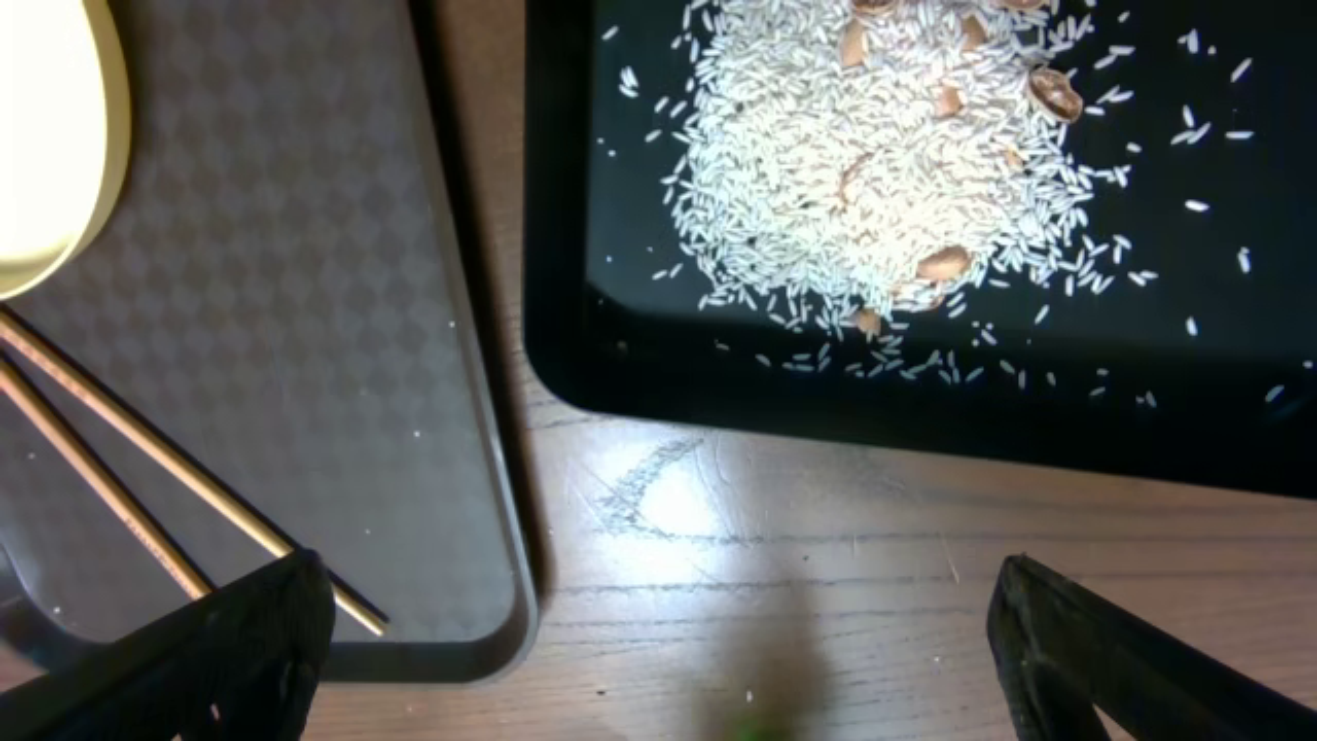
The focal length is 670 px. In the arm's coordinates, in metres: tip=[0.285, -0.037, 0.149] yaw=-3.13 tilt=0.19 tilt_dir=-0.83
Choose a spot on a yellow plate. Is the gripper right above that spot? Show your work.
Yellow plate: pixel (66, 120)
Where the gripper would land: (711, 341)
Offset right in the picture ~ -0.249 m
Offset up in the picture ~ 0.080 m
Picture right, in the arm's axes = (cos(yaw), sin(yaw)) = (cos(-3.13), sin(-3.13)) = (-1.000, -0.012)
Picture up, in the arm's axes = (-sin(yaw), cos(yaw)) = (0.012, -1.000)
Move = offset right * picture right + offset up * picture up = -0.249 * (-1.000, -0.012) + 0.080 * (0.012, -1.000) = (0.250, -0.077) m
New position = tip + move = (0.285, -0.037) + (0.250, -0.077) = (0.535, -0.114) m
Distance to move = sqrt(0.250**2 + (-0.077)**2) = 0.262 m
Lined up (within 0.02 m)? 0.262 >= 0.02, so no
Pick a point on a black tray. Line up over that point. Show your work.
Black tray: pixel (624, 353)
Where the gripper would land: (711, 341)
Offset right in the picture ~ -0.033 m
Offset up in the picture ~ -0.007 m
Picture right, in the arm's axes = (cos(yaw), sin(yaw)) = (cos(-3.13), sin(-3.13)) = (-1.000, -0.012)
Picture up, in the arm's axes = (-sin(yaw), cos(yaw)) = (0.012, -1.000)
Move = offset right * picture right + offset up * picture up = -0.033 * (-1.000, -0.012) + (-0.007) * (0.012, -1.000) = (0.033, 0.007) m
New position = tip + move = (0.285, -0.037) + (0.033, 0.007) = (0.318, -0.030) m
Distance to move = sqrt(0.033**2 + 0.007**2) = 0.034 m
Lined up before moving (within 0.02 m)? 0.034 >= 0.02, so no
